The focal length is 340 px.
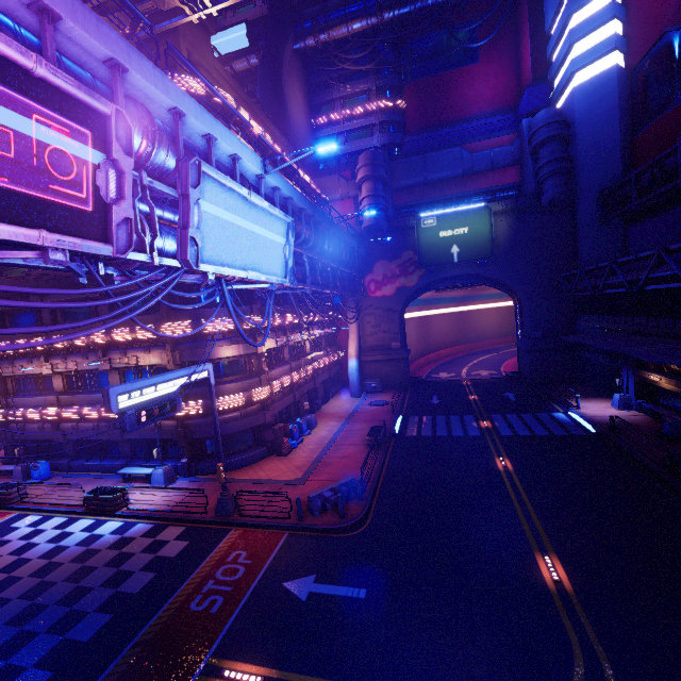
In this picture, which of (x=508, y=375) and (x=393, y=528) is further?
(x=508, y=375)

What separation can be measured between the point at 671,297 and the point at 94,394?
3600 centimetres

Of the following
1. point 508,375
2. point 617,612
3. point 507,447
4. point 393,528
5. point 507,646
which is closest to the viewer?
point 507,646

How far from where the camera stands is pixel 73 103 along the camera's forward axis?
640cm

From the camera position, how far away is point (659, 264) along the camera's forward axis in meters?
19.7

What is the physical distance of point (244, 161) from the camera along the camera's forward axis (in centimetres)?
1318

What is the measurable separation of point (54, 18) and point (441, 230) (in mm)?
33626

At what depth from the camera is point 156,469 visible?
65.2 feet

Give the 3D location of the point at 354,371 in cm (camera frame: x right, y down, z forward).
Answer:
(152, 333, 3609)

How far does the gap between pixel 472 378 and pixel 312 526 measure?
102ft

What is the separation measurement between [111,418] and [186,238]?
17633mm

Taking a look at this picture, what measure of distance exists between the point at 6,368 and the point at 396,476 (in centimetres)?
2794

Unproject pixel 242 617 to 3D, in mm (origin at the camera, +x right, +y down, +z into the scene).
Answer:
(-3053, 8599, 10562)

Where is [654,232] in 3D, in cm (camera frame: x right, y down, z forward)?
(2376, -816, 2573)

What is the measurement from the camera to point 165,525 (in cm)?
1616

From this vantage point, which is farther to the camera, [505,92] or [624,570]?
[505,92]

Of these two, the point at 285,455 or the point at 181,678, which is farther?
the point at 285,455

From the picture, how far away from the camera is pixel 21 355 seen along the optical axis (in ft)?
77.4

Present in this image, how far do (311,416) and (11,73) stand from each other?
2456 centimetres

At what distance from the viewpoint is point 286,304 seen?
27.6 meters

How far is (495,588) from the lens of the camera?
10.6 meters

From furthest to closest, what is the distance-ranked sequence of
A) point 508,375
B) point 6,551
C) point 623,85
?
point 508,375
point 623,85
point 6,551

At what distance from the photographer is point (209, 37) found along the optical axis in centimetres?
2342
